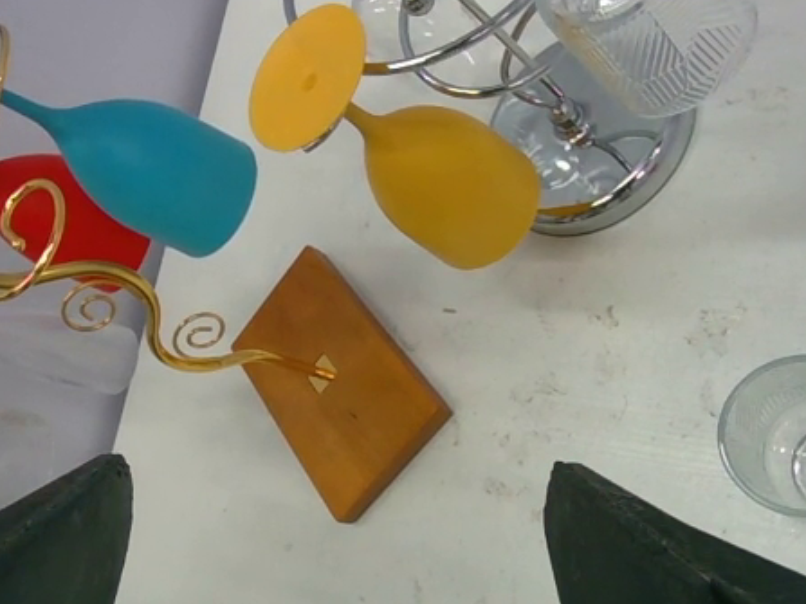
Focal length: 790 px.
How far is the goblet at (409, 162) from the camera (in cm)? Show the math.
Physical size ≈ 17.9 cm
Edges: (271, 46), (511, 248)
Apparent size = √((511 − 271)² + (248 − 46)²) = 314 px
Depth = focal length × physical size ÷ apparent size = 790 × 17.9 ÷ 314 = 45.0 cm
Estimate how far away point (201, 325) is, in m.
0.785
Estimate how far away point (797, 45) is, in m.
0.467
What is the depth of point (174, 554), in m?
0.734
